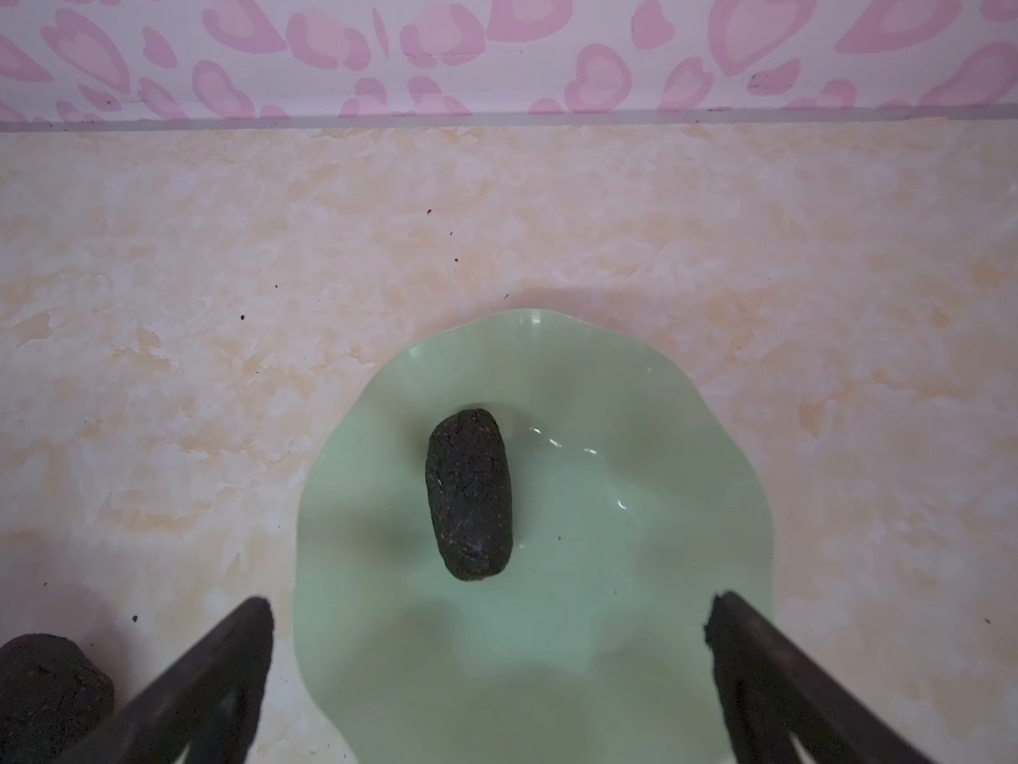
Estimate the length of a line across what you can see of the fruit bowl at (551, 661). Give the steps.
Actual size ≈ 22.2 cm
Edges: (297, 536), (772, 536)
Size in pixels = 772 − 297 = 475 px
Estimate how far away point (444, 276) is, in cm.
35.2
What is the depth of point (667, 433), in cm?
23.8
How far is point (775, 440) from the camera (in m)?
0.275
